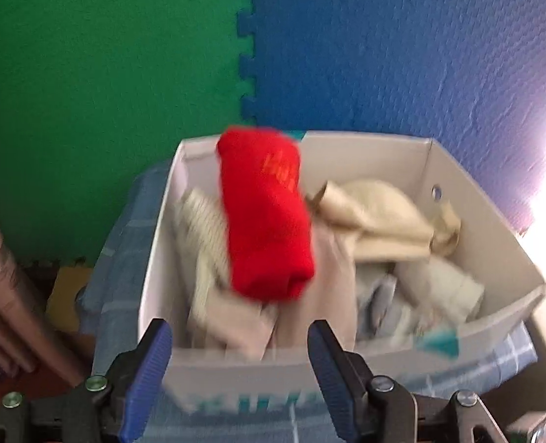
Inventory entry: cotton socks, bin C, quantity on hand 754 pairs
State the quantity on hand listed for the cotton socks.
The quantity on hand is 754 pairs.
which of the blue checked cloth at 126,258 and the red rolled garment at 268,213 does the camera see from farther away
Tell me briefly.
The blue checked cloth, by depth.
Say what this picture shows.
A white open box holding several rolled or folded cloth items, including a bright red one, sits in front of a gripper.
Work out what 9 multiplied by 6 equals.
54
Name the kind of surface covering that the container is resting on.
A blue checked cloth
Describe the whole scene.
An open white box with soft fabric items in red, cream, pale pink and grey sits on a blue checked cloth. Behind it are a green panel and a blue panel that interlock like puzzle pieces. Two dark gripper fingers reach in from the bottom of the view.
